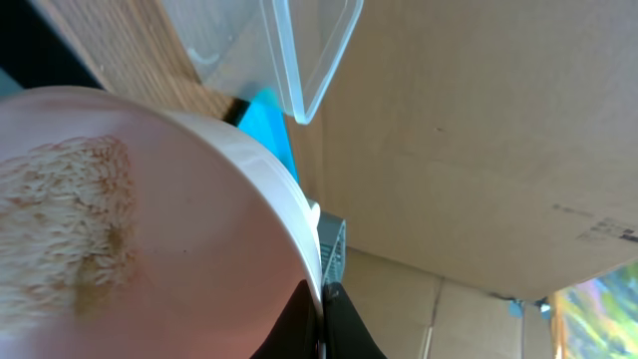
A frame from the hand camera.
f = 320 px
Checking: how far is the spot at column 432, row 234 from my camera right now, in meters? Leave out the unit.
0.994
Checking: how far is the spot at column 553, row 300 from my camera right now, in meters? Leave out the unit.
1.177
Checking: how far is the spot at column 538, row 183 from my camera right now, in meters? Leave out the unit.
0.658
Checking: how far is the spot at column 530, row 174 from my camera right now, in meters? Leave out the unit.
0.645
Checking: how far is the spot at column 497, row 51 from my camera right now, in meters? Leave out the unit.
0.470
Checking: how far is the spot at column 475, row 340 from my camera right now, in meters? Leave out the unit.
1.145
